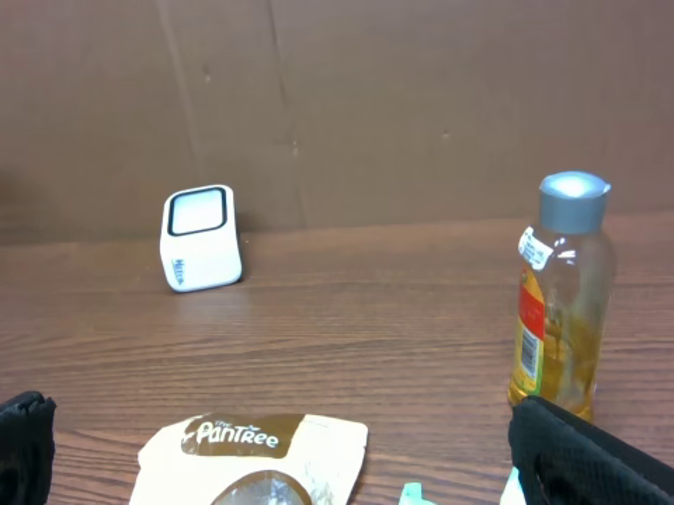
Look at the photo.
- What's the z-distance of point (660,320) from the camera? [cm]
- about 39.5 centimetres
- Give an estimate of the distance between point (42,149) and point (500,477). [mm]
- about 737 millimetres
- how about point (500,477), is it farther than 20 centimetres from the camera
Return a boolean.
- true
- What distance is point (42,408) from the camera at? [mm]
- about 86 millimetres
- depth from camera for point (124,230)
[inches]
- about 27.9 inches
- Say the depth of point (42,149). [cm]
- about 66.4 centimetres
